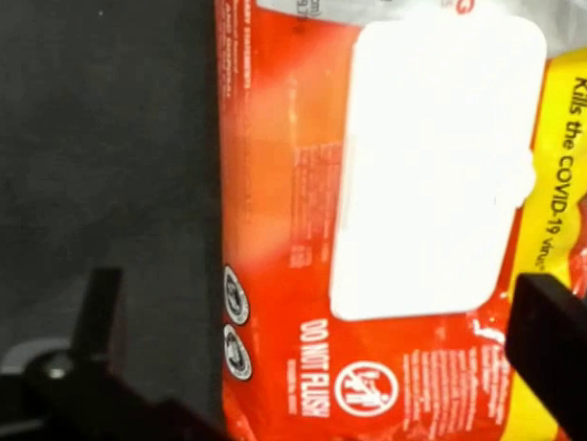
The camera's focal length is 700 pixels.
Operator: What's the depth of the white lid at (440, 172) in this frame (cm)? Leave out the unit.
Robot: 23.3
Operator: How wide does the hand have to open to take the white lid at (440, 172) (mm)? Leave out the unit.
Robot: 65
